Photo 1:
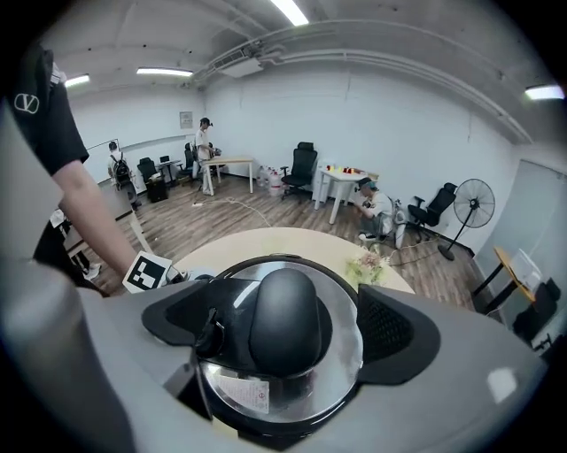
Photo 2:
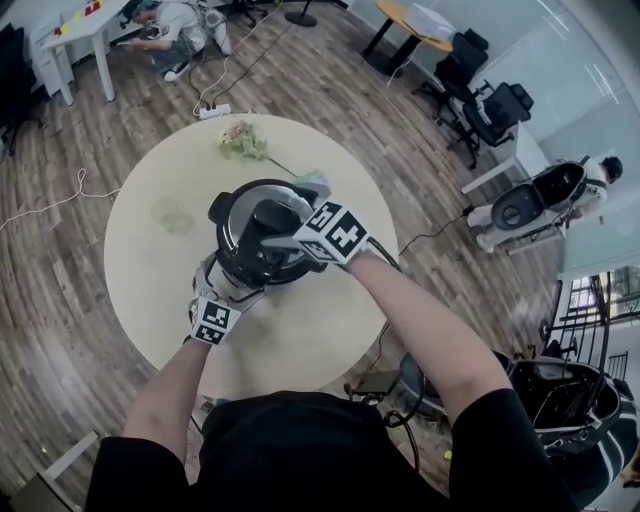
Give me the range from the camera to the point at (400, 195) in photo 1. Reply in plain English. Somewhere near 7.1 feet.
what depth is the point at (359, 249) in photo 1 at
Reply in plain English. The point at (359, 249) in photo 1 sits about 2.0 feet away.
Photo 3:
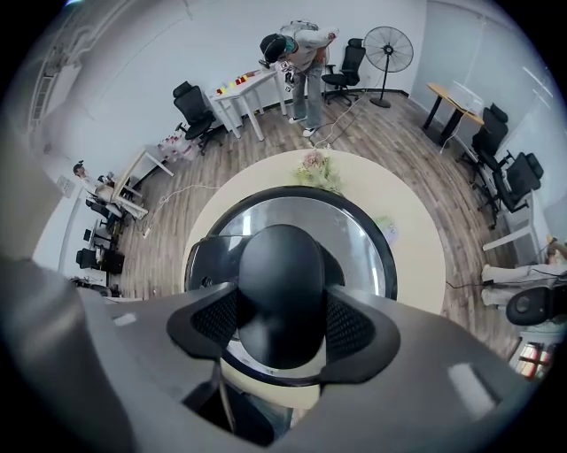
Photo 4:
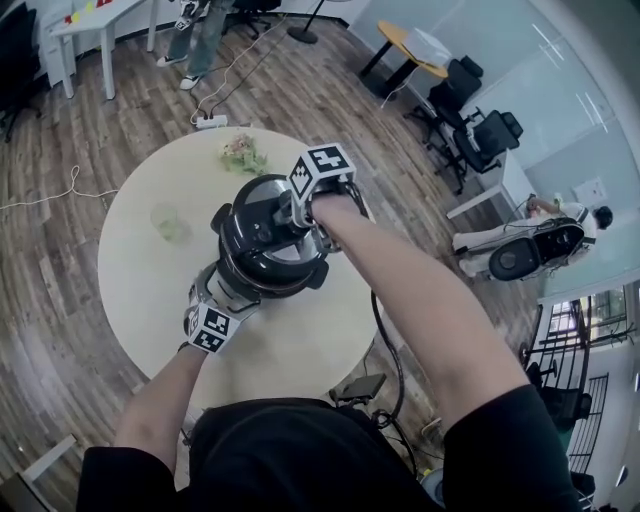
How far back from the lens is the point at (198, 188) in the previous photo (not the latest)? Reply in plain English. It's about 6.0 feet away.
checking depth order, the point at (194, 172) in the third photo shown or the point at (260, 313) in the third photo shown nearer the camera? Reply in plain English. The point at (260, 313) in the third photo shown is in front.
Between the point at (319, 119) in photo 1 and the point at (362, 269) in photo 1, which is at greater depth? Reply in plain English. The point at (319, 119) in photo 1 is further away.
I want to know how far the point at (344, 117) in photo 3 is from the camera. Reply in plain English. About 5.6 feet from the camera.
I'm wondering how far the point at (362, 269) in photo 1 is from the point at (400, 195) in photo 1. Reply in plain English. Roughly 9.2 feet in a straight line.
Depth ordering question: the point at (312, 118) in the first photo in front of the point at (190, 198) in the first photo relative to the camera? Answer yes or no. Yes.
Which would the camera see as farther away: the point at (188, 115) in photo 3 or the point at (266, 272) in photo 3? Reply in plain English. Looks like the point at (188, 115) in photo 3.
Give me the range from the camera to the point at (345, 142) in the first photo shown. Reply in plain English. It's roughly 7.6 feet from the lens.
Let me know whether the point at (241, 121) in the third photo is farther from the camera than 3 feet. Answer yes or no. Yes.
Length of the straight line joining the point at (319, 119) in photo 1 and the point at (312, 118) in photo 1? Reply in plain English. Approximately 0.5 feet.
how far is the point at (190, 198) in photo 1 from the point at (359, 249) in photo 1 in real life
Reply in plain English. Close to 11.4 feet.
